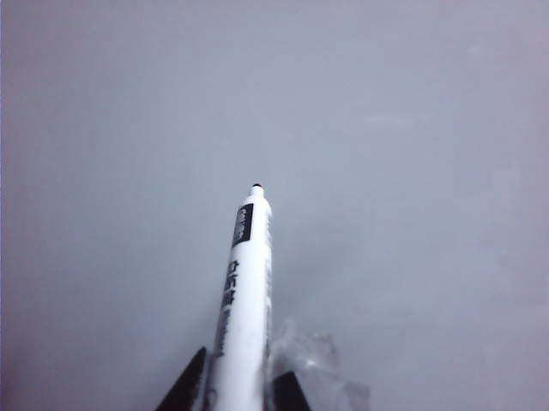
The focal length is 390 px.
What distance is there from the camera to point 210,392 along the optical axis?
0.265ft

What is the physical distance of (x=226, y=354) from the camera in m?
0.087

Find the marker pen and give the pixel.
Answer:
[244, 292]

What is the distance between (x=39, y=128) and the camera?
32.8 cm
